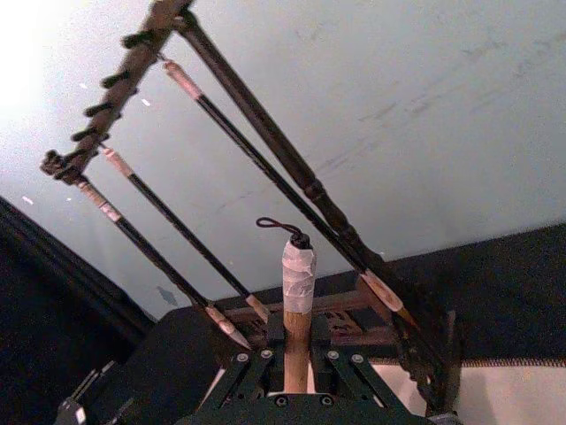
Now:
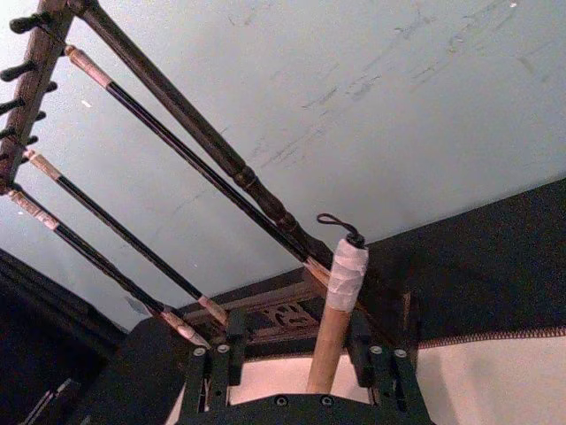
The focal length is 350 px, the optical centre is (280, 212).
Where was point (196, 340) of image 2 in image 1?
[236, 336]
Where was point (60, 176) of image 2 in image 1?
[132, 173]
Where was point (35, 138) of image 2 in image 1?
[108, 135]
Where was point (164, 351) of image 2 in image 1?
[195, 343]
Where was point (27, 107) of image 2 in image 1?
[113, 110]
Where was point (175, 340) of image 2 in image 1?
[215, 334]
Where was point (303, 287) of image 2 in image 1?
[353, 296]
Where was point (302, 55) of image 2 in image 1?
[365, 70]
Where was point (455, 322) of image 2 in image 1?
[501, 344]
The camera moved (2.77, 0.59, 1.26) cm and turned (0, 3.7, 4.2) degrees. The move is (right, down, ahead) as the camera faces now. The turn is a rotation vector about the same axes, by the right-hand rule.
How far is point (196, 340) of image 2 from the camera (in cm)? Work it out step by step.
Match in image 1: (236, 336)
Lens distortion: small
Corrected for the turn = (236, 336) rotated by (0, -3.7, -4.2) degrees = (222, 341)
Disparity in x = 222 - 196 = 26 px
Pixels from centre = 222 - 280 = -58 px
Depth = (focal length * move right - pixels from centre * move ahead) / disparity = (350 * 2.77 - (-58) * 1.26) / 26 = (969.5 - (-73.08)) / 26 = 1042.58 / 26 = 40.1 cm
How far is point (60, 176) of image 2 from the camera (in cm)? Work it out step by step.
Match in image 1: (132, 173)
Lens distortion: small
Corrected for the turn = (132, 173) rotated by (0, -3.7, -4.2) degrees = (102, 184)
Disparity in x = 102 - 60 = 42 px
Pixels from centre = 102 - 280 = -178 px
Depth = (focal length * move right - pixels from centre * move ahead) / disparity = (350 * 2.77 - (-178) * 1.26) / 42 = (969.5 - (-224.28)) / 42 = 1193.78 / 42 = 28.4 cm
